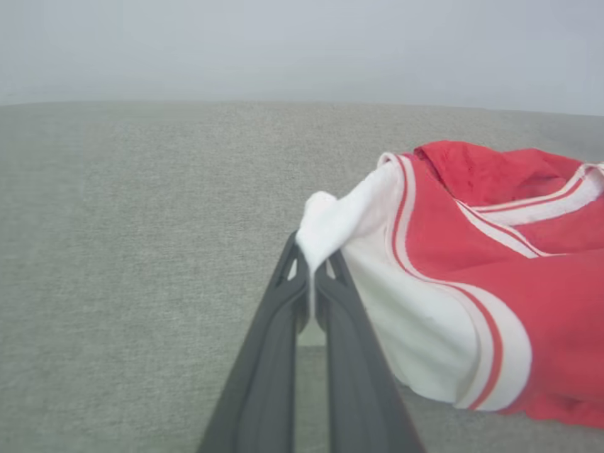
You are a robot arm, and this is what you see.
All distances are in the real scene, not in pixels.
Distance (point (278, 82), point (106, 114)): 27.4 centimeters
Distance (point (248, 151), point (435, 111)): 23.5 centimeters
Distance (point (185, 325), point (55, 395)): 6.6 centimeters
